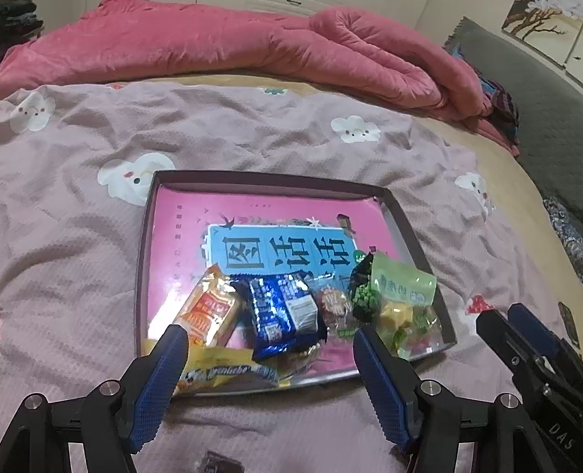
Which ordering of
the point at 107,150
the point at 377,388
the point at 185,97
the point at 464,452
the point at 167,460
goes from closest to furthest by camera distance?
the point at 377,388 < the point at 167,460 < the point at 464,452 < the point at 107,150 < the point at 185,97

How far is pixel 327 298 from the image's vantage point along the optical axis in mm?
240

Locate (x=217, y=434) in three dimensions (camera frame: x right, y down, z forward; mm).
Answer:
(-53, 146, 171)

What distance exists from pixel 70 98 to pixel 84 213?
253 millimetres

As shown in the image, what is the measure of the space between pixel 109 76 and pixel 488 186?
36.88 inches

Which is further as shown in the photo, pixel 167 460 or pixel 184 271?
pixel 184 271

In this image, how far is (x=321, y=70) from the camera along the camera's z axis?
0.64m

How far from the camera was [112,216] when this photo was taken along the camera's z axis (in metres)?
0.24

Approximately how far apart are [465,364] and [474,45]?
6.352ft

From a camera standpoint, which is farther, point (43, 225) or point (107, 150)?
point (107, 150)

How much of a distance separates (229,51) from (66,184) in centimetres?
47.1

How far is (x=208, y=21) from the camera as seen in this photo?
1.846 feet

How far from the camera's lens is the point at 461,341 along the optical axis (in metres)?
0.28

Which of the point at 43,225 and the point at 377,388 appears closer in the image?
the point at 377,388

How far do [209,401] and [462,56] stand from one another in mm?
1837

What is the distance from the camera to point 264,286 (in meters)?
0.22

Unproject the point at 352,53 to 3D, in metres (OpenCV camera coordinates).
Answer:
(0.172, -0.500, 0.664)

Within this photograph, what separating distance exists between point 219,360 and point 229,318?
0.04 metres

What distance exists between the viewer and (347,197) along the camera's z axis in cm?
37.6

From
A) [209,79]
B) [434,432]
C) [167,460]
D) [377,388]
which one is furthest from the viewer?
[209,79]

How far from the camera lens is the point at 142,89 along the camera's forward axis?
0.39 metres

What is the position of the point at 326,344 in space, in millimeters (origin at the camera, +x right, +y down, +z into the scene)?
(32, 96, 244)

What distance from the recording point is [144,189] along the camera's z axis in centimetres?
28.8
